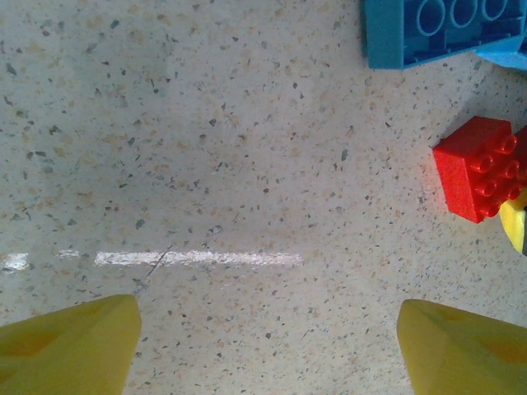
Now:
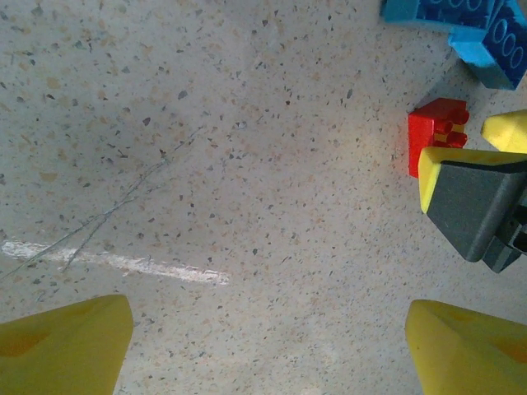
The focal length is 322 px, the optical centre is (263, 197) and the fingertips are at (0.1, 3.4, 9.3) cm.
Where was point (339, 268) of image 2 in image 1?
[377, 324]
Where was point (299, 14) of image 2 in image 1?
[253, 97]
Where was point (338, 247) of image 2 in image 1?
[370, 305]
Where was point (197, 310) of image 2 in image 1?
out of view
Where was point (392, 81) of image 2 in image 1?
[401, 121]
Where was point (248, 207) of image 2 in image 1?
[248, 300]
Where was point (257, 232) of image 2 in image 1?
[265, 318]
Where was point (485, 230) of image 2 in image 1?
out of view
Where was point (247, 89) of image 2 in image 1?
[212, 194]
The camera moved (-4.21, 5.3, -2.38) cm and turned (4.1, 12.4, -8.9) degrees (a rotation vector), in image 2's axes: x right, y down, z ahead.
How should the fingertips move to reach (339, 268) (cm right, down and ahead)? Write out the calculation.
In image 1: (377, 324)
Lens distortion: small
Corrected for the turn = (377, 324) rotated by (-4.1, -12.4, 8.9) degrees = (284, 356)
Disparity in y = 356 - 268 = 88 px
Pixels from centre = 356 - 197 = 159 px
Depth = (focal length * move down - pixels from centre * move ahead) / disparity = (322 * 5.3 - 159 * (-2.38)) / 88 = (1706.6 - (-378.42)) / 88 = 2085.02 / 88 = 23.7 cm
Right of the camera = (x - centre x) * depth / focal length = (339 - 263) * 23.7 / 322 = 5.6 cm
Down from the camera = (y - centre y) * depth / focal length = (268 - 197) * 23.7 / 322 = 5.2 cm
Offset = (right, down, depth) - fingertips = (5.6, 5.2, 23.7) - (0.1, 3.4, 9.3) = (5.5, 1.8, 14.4) cm
Between the fingers? no
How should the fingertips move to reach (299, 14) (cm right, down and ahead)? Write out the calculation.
In image 1: (253, 97)
Lens distortion: small
Corrected for the turn = (253, 97) rotated by (-4.1, -12.4, 8.9) degrees = (197, 114)
Disparity in x = 197 - 299 = -102 px
Pixels from centre = 197 - 263 = -66 px
Depth = (focal length * move right - pixels from centre * move ahead) / disparity = (322 * (-4.21) - (-66) * (-2.38)) / (-102) = (-1355.62 - 157.08) / (-102) = -1512.7 / (-102) = 14.8 cm
Right of the camera = (x - centre x) * depth / focal length = (299 - 263) * 14.8 / 322 = 1.7 cm
Down from the camera = (y - centre y) * depth / focal length = (14 - 197) * 14.8 / 322 = -8.4 cm
Offset = (right, down, depth) - fingertips = (1.7, -8.4, 14.8) - (0.1, 3.4, 9.3) = (1.6, -11.8, 5.5) cm
Between the fingers? no
